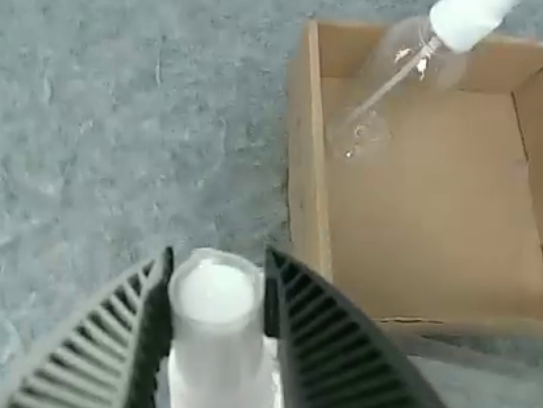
<question>Depth of the spot at pixel <129, 130> from the viewer?</question>
<answer>Roughly 31.8 cm</answer>
<question>How far is the spot at pixel <154, 113> from where the picture was taken?</question>
<answer>Roughly 32.5 cm</answer>
<question>what is distance of the spot at pixel <476, 255> to the camera</question>
<answer>Roughly 32.7 cm</answer>
<question>Between the spot at pixel <129, 130> and the spot at pixel <443, 50>, how far is it?</question>
<answer>Roughly 16.4 cm</answer>
<question>Please report the distance between the lens and the spot at pixel <167, 66>.</question>
<answer>Roughly 33.9 cm</answer>
<question>How far off is the spot at pixel <476, 255> from the spot at pixel <167, 66>?</question>
<answer>Roughly 20.2 cm</answer>
